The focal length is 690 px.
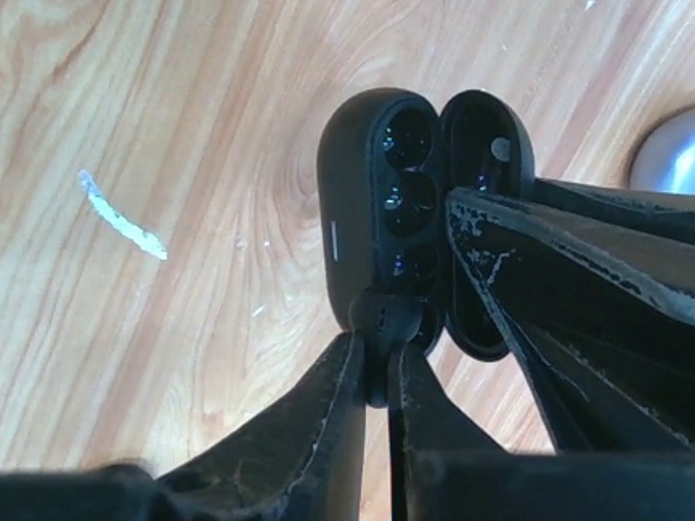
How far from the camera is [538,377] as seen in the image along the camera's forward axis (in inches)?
5.61

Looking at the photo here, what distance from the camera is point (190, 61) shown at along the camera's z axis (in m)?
0.164

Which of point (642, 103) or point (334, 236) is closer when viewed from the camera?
point (334, 236)

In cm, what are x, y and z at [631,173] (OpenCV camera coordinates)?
(12.4, -3.8, 29.0)

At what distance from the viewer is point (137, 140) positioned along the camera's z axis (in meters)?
0.168

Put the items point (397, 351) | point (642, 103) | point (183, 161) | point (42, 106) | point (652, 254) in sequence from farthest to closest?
point (642, 103) > point (183, 161) > point (42, 106) > point (397, 351) > point (652, 254)

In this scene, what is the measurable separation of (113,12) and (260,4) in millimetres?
34

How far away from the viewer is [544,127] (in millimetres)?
243

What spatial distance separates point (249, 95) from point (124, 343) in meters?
0.079

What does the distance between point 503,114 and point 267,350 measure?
0.118 meters

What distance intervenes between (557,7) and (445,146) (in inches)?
3.65

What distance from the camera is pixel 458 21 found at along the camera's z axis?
19.8 cm

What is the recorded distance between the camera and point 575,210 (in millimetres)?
149

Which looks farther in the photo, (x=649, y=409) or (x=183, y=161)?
(x=183, y=161)

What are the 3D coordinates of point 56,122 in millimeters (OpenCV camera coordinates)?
(-63, -30, 157)

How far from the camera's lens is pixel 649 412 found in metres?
0.112

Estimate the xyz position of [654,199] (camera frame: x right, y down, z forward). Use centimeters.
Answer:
(6.4, -1.3, 13.8)

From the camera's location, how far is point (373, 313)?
0.154 m

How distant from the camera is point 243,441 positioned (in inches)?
3.53

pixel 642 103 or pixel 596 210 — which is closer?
pixel 596 210

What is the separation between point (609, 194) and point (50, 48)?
121mm

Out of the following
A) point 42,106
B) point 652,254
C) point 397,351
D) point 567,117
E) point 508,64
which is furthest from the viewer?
point 567,117

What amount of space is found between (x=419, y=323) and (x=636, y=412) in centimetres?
5.7
